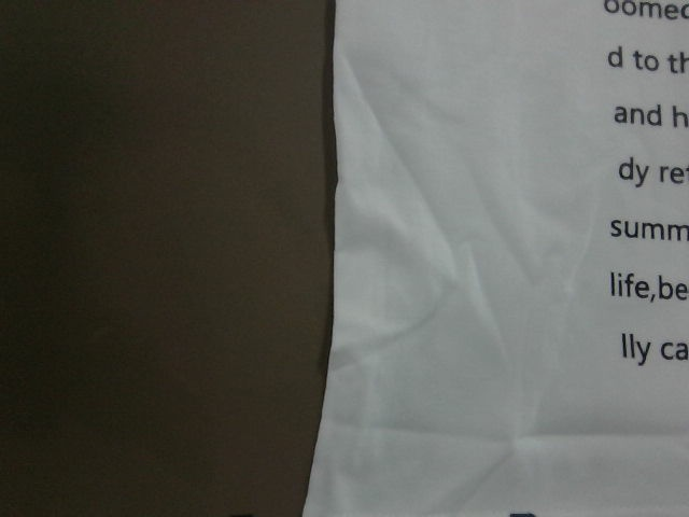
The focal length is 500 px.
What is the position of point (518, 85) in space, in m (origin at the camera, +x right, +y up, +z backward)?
(0.066, 0.067, -0.192)

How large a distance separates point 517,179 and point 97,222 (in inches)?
5.97

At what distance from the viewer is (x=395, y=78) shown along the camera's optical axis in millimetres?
185

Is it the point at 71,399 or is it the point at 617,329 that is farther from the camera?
the point at 617,329

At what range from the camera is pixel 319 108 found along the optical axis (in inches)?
7.18

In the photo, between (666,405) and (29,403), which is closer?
(29,403)

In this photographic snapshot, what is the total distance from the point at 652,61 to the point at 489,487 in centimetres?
17.6

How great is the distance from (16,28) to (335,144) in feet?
0.39

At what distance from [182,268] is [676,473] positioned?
19.5 centimetres

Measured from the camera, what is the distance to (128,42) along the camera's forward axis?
0.580 feet

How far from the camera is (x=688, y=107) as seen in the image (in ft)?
0.65

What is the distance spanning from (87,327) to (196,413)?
0.05 m

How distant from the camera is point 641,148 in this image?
7.69 inches

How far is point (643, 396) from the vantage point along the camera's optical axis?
186 millimetres

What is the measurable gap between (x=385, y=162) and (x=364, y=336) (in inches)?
2.51

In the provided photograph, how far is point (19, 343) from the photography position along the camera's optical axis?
0.16 m

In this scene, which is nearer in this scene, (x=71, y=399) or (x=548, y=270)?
(x=71, y=399)

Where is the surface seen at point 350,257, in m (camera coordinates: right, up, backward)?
(0.002, 0.001, -0.178)

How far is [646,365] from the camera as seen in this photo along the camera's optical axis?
0.19 m

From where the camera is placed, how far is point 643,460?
184 millimetres

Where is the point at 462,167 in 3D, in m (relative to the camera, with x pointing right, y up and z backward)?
(0.044, 0.035, -0.187)
